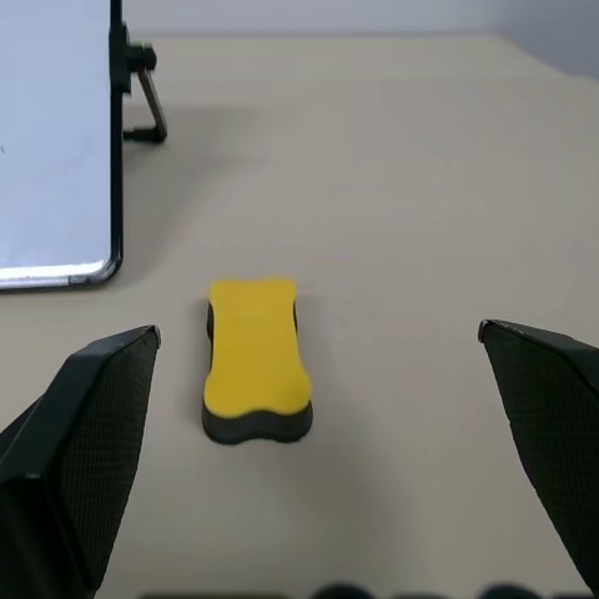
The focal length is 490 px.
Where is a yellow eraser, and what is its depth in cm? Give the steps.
Location: (257, 387)
Edges: (212, 362), (299, 360)
Span in the image = sqrt((299 - 212)^2 + (362 - 360)^2) = 87 px
Physical span ≈ 3.1 cm
Depth = focal length * physical span / span in the image = 490 * 3.1 / 87 = 17.5 cm
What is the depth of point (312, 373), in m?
0.19
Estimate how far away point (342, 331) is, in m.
0.21
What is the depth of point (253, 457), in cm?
16.6
